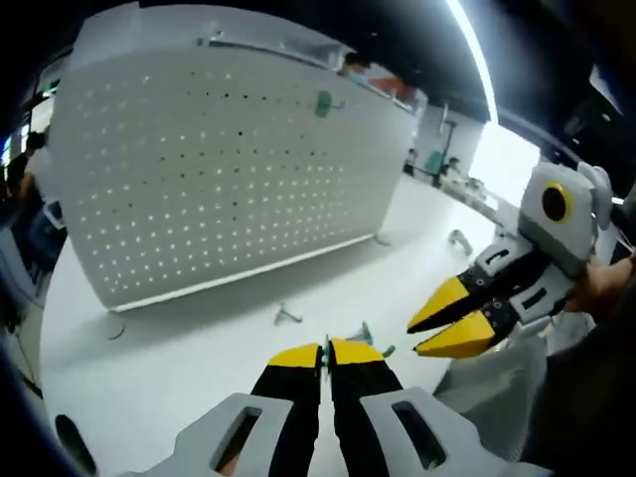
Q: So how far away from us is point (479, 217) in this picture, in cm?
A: About 135.5 cm from the camera.
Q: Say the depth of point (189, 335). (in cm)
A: Approximately 24.9 cm.
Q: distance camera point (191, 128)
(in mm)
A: Close to 189 mm.
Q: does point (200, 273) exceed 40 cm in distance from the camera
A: no
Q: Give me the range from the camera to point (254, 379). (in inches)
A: Point (254, 379) sits about 9.0 in away.
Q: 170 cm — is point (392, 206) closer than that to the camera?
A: yes
